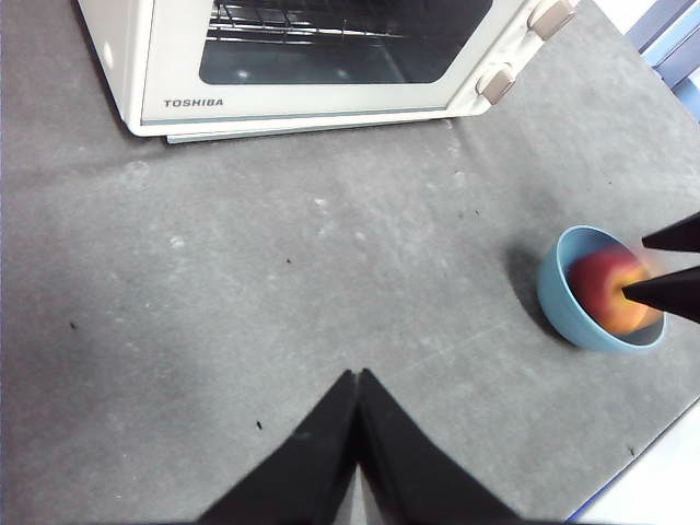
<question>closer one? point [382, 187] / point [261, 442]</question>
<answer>The nearer one is point [261, 442].</answer>
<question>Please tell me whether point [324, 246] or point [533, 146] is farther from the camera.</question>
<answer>That's point [533, 146].</answer>
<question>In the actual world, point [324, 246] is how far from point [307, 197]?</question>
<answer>About 4.9 cm apart.</answer>
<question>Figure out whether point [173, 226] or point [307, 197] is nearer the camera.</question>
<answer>Pretty sure it's point [173, 226].</answer>
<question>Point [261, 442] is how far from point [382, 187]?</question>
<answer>25.4 cm</answer>
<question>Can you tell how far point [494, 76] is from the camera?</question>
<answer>It's about 47.5 cm away.</answer>
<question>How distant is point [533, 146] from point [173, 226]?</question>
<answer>Approximately 44.6 cm.</answer>
